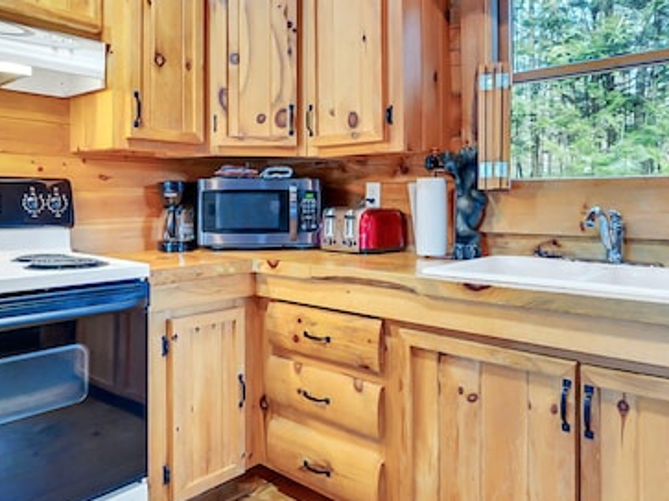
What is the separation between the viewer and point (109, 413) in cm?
163

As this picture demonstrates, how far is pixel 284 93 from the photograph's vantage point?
2.25 m

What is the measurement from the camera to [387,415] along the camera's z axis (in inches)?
69.1

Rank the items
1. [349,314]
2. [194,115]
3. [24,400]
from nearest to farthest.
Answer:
[24,400] → [349,314] → [194,115]

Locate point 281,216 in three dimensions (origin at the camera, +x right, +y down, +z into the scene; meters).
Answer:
(-0.22, -0.14, 2.29)

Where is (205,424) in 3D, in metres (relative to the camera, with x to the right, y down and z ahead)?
(-0.44, 0.59, 1.97)

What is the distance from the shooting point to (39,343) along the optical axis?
1459mm

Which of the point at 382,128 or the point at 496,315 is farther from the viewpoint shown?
the point at 382,128

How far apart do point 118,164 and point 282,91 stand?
2.44 feet

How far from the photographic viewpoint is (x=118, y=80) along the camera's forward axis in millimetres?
1951

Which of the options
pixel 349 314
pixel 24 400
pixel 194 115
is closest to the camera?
pixel 24 400

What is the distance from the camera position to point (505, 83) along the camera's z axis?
202cm

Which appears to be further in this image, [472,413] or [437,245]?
[437,245]

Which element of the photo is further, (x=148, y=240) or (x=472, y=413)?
(x=148, y=240)

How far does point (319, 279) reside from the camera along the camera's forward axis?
1.87m

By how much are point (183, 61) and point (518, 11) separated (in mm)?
1293

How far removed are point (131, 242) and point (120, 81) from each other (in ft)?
2.27

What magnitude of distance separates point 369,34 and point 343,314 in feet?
3.40

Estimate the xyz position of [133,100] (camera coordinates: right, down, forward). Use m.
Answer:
(-0.73, -0.55, 1.98)

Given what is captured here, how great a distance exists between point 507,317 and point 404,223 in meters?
0.89

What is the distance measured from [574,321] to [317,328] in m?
0.82

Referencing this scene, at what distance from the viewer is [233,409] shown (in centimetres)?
205

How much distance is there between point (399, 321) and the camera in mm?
1701
